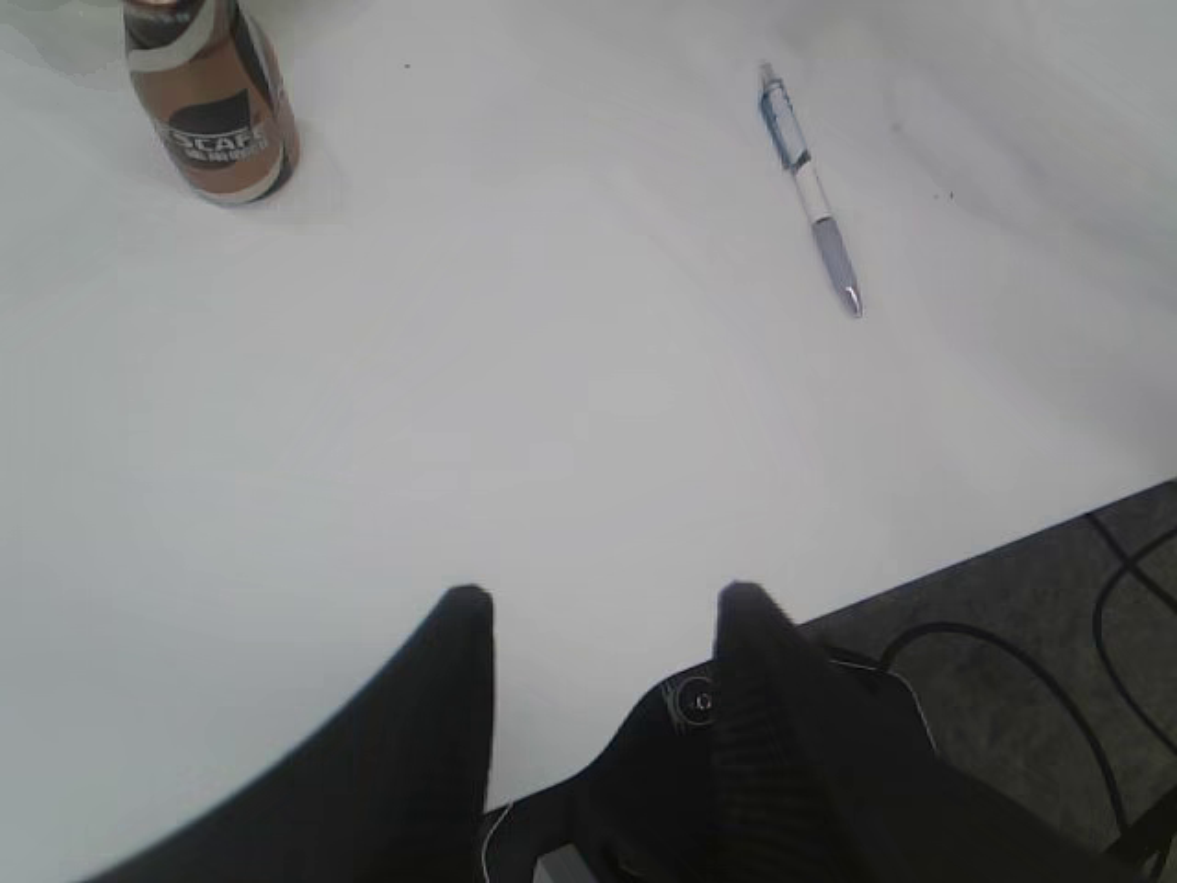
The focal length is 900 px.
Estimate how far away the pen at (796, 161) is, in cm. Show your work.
Actual span ~ 14.6 cm
Edges: (761, 67), (854, 315)
Span in the image = sqrt((854 - 761)**2 + (315 - 67)**2) = 265 px
Distance from the camera = focal length * actual span / span in the image = 900 * 14.6 / 265 = 49.6 cm
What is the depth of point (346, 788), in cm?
7.4
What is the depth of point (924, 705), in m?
1.273
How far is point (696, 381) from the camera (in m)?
0.448
